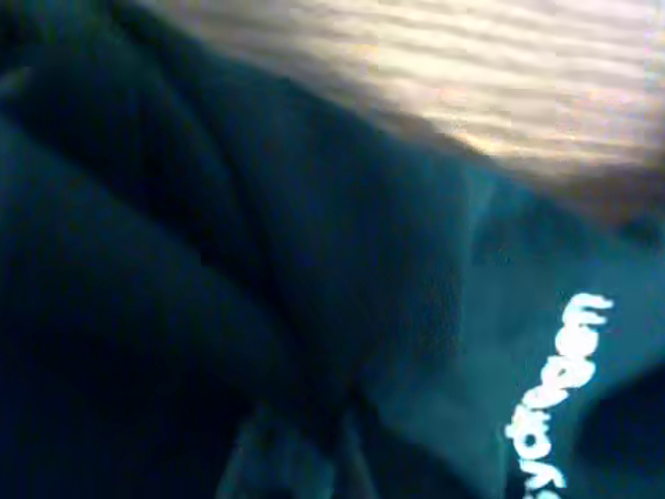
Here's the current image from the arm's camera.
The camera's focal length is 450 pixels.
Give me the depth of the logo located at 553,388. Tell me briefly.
Roughly 13.9 centimeters from the viewpoint.
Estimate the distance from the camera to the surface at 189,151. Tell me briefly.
Around 9.4 centimeters.
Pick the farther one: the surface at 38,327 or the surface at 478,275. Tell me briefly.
The surface at 478,275 is further away.
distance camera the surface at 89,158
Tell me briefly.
I'd say 8.7 centimeters.
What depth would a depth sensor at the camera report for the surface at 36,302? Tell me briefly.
Somewhere near 8.5 centimeters.
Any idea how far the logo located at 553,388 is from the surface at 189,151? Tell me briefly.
I'd say 12.4 centimeters.
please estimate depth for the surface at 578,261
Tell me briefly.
Estimated at 13.4 centimeters.
